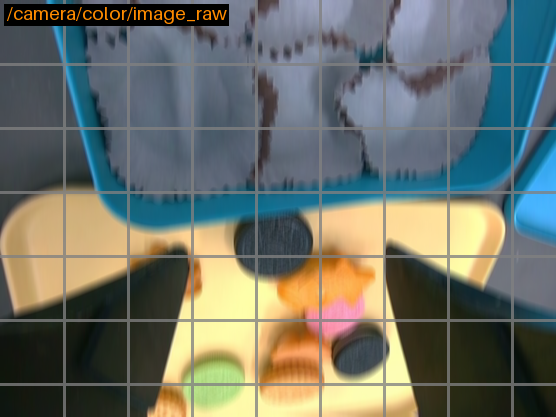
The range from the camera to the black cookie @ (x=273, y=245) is 195 mm.
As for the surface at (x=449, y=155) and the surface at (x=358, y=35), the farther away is the surface at (x=449, y=155).
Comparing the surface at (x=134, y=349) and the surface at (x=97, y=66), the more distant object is the surface at (x=97, y=66).
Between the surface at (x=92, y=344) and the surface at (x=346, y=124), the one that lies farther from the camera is the surface at (x=346, y=124).
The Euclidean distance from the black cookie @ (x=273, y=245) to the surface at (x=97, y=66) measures 120 mm.
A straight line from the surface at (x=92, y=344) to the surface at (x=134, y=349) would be 23 mm long.
